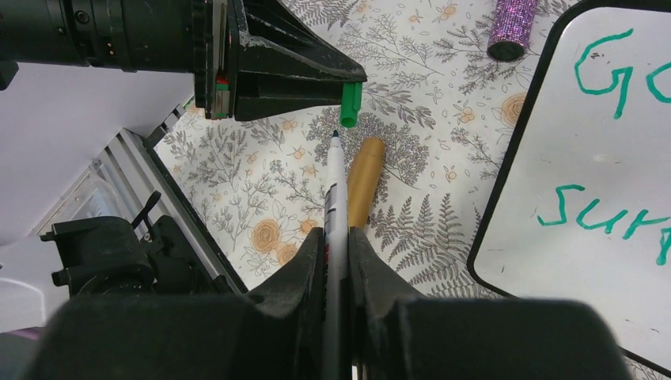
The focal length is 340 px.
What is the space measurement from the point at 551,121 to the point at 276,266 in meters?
0.29

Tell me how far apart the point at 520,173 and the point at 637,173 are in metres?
0.06

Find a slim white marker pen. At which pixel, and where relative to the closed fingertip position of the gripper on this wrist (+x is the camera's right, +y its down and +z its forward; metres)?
[333, 198], offset (-0.001, -0.016, -0.005)

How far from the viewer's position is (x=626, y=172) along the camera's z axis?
0.19 m

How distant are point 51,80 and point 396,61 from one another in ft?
1.52

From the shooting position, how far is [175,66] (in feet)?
0.66

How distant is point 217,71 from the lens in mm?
189

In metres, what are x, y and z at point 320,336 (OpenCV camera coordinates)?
(-0.005, 0.039, 0.093)

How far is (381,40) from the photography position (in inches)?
16.62

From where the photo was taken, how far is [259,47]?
17.9cm

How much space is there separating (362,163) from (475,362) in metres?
0.32

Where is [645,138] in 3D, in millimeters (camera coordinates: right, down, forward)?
(159, -29, 175)

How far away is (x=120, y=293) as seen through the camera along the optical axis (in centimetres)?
29.7

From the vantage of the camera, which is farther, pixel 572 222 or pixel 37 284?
pixel 37 284

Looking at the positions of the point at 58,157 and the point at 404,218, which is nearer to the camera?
the point at 404,218

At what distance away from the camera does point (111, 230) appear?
320 mm

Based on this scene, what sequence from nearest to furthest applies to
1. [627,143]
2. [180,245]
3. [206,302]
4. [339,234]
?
[206,302]
[339,234]
[627,143]
[180,245]

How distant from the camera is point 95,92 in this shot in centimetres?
50.5
